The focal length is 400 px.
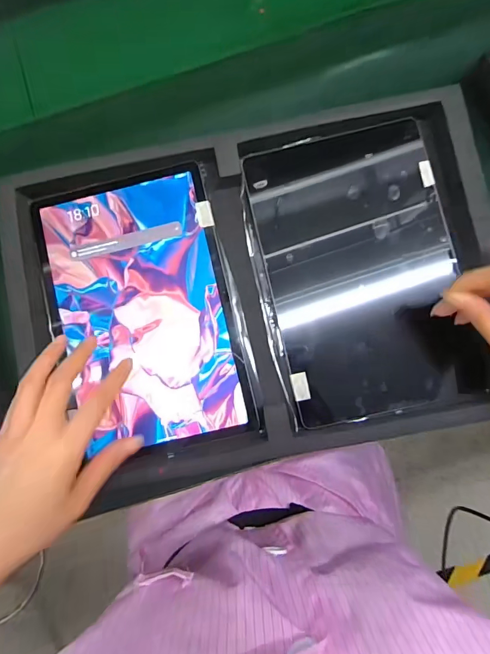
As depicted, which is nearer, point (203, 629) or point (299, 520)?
point (203, 629)

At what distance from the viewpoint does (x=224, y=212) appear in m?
0.37

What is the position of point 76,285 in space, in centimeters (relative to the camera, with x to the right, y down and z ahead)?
(-15.5, -3.8, 36.5)

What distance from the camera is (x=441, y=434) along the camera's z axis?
3.527 ft

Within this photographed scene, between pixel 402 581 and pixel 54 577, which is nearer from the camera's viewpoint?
pixel 402 581

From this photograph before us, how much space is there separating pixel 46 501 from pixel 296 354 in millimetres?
217

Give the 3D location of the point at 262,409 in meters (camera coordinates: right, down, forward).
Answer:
(0.016, 0.073, 0.353)

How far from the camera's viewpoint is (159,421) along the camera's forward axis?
355 mm

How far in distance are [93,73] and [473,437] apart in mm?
1149

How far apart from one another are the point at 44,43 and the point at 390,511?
725 mm

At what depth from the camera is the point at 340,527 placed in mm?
355

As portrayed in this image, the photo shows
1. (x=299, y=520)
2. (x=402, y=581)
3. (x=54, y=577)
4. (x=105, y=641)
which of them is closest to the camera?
(x=105, y=641)

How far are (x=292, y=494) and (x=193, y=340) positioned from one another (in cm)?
22.2

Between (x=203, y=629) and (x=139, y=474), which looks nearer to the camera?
(x=203, y=629)

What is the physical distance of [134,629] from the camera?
0.24 m

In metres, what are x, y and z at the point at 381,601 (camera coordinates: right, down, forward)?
(0.083, 0.167, 0.242)

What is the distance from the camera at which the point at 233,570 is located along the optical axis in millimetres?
279

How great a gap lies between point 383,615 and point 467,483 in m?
0.99

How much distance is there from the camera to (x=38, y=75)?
0.49 m

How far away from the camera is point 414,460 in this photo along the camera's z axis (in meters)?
1.10

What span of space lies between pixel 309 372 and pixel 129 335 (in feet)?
0.54

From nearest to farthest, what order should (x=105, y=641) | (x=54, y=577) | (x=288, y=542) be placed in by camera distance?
(x=105, y=641) < (x=288, y=542) < (x=54, y=577)

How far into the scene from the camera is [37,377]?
287mm
